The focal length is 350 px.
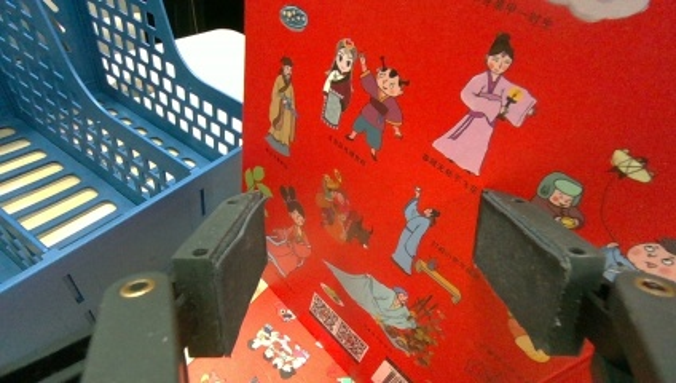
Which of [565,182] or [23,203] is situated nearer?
[565,182]

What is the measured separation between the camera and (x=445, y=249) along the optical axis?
13.3 centimetres

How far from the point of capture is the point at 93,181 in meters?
0.298

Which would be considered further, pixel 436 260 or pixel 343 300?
pixel 343 300

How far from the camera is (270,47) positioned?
0.157 meters

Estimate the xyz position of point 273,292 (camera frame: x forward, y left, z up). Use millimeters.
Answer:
(235, 44, -69)

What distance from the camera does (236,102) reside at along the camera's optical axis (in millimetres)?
287

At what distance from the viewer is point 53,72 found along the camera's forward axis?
0.250 meters

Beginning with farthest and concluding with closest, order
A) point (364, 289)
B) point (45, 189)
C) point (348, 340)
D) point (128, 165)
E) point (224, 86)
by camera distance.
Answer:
point (224, 86)
point (45, 189)
point (128, 165)
point (348, 340)
point (364, 289)

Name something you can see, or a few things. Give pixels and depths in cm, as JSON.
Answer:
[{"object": "back cover", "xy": [445, 120], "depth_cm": 11.5}]

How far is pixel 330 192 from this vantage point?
0.540 feet

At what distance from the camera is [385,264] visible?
157 millimetres

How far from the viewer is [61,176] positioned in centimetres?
29.6

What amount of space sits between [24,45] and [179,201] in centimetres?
17.8

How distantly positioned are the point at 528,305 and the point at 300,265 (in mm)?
144

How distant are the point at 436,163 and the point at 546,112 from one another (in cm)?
3.8

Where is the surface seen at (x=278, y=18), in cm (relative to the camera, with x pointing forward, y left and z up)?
(14.8, 2.6, 7.4)

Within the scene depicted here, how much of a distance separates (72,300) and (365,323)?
15.2 centimetres
